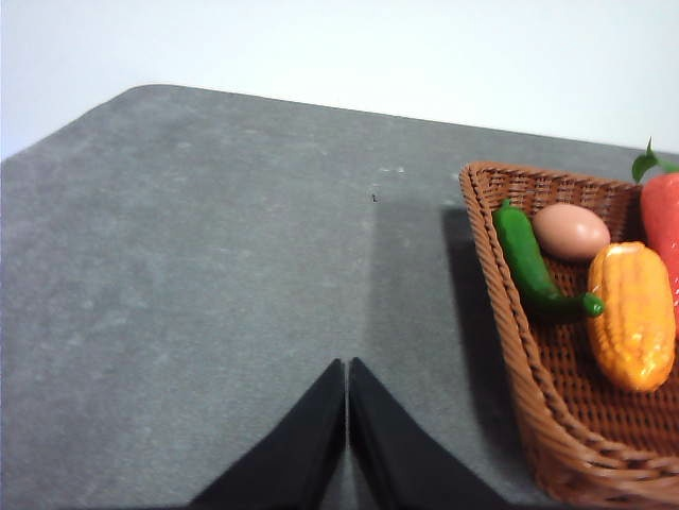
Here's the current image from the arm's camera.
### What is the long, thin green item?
A green chili pepper

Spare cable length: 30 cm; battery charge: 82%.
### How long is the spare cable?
30 cm

### Please verify whether the lens is less than 20 cm from the point at (545, 362). (Y/N)
N

### Please determine whether the point at (10, 40) is closer to the camera than the corn @ (633, 315). (Y/N)
N

### Find the distance between the point at (545, 362) and the corn @ (633, 315).
about 5.6 cm

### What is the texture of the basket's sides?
The sides have a woven wicker texture.

### Range to the point at (240, 29)?
about 66.2 cm

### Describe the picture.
A brown wicker basket holding a green pepper, a yellow corn-like item, a brownish egg-shaped item and a red item sits on a dark grey surface, with dark gripper tips at the bottom.

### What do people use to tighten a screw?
A screwdriver

